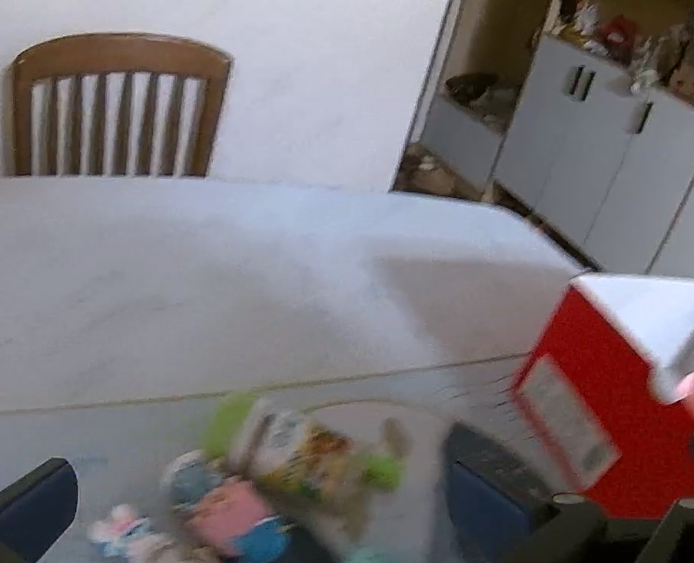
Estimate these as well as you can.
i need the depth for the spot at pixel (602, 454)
13.8 inches

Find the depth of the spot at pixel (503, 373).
18.1 inches

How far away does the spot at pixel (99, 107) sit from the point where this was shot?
41.4 inches

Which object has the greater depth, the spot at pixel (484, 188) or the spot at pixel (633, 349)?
The spot at pixel (484, 188)

